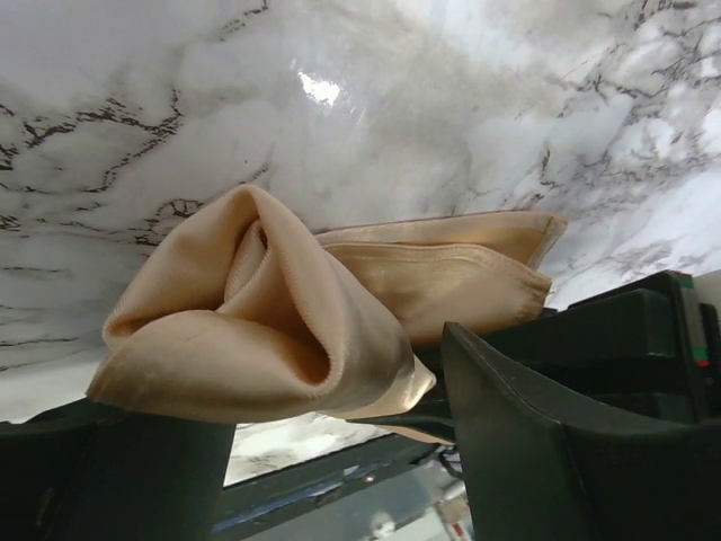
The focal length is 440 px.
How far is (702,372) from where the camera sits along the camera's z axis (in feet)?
0.438

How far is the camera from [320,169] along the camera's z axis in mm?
114

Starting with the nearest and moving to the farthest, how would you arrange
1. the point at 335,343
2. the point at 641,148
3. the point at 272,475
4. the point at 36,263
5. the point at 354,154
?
1. the point at 335,343
2. the point at 36,263
3. the point at 354,154
4. the point at 641,148
5. the point at 272,475

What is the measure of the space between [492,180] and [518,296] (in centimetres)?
5.5

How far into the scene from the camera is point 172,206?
101 millimetres

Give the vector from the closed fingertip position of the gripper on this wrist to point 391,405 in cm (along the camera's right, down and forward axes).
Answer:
(1.6, 2.6, 0.4)

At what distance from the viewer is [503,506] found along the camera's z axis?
0.083 m

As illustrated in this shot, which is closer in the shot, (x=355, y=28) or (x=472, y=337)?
(x=355, y=28)

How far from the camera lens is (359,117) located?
4.25 inches

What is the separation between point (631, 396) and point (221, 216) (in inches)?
5.04

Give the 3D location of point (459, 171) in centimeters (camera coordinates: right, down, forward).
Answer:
(3.1, -3.4, 14.3)

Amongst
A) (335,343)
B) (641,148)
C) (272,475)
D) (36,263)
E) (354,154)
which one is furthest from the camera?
(272,475)

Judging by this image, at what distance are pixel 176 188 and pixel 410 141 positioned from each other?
63mm

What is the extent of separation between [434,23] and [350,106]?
1.02 inches

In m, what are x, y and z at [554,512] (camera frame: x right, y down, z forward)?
(0.028, 0.035, 0.064)

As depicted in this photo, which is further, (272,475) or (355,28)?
(272,475)

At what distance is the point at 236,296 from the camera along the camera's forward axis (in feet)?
0.257

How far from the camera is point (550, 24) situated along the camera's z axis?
11.5 centimetres

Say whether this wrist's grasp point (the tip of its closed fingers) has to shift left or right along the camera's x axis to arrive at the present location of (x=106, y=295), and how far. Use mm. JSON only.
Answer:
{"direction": "left", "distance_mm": 59}

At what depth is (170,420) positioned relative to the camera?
0.087 metres

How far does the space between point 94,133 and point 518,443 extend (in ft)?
0.309

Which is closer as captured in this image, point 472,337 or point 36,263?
point 36,263

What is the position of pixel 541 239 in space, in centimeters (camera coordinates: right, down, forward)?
(8.1, -1.6, 19.9)

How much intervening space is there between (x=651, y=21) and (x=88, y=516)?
0.610ft

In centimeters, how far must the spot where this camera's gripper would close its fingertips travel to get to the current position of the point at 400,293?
3.6

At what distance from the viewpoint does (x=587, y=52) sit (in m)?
0.130

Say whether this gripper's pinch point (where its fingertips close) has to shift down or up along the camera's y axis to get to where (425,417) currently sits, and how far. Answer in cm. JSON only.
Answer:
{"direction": "down", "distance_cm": 3.8}
